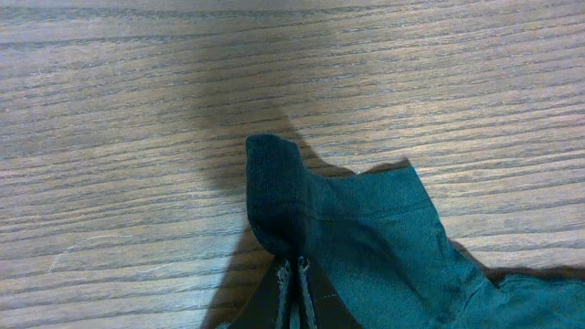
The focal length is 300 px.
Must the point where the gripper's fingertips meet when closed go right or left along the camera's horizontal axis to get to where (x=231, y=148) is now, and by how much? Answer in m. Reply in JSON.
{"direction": "left", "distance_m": 0.034}

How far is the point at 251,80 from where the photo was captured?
16.1cm

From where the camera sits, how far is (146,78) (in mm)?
158

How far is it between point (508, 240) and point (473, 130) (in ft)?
0.226

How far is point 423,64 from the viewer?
0.165 meters

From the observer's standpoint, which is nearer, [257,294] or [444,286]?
[257,294]

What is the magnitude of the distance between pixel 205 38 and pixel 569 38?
0.670ft

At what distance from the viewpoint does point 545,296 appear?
0.173 meters

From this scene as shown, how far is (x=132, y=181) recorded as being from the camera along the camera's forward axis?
0.161 m

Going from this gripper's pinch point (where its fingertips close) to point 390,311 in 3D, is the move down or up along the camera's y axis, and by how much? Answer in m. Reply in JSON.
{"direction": "down", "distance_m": 0.051}

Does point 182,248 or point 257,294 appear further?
point 182,248

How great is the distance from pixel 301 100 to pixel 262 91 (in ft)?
0.070

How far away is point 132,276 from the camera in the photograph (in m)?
0.164

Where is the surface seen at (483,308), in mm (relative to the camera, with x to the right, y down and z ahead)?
(110, 84, 171)

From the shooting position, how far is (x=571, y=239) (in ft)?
0.571

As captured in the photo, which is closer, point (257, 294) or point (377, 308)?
point (257, 294)

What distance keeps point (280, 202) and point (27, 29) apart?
16.1cm

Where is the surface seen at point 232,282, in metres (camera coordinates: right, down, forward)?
(-0.035, 0.066, 0.167)

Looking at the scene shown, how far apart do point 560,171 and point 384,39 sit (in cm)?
12.9

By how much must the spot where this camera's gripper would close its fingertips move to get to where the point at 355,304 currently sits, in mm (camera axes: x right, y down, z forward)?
(35, 46, 74)

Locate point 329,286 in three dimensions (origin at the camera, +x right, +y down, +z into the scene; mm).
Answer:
(8, 29, 70)

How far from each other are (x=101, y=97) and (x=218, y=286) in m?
0.121

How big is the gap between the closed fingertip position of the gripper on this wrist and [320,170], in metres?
0.078

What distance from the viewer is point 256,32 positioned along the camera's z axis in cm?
16.0

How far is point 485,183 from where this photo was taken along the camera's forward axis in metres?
0.170
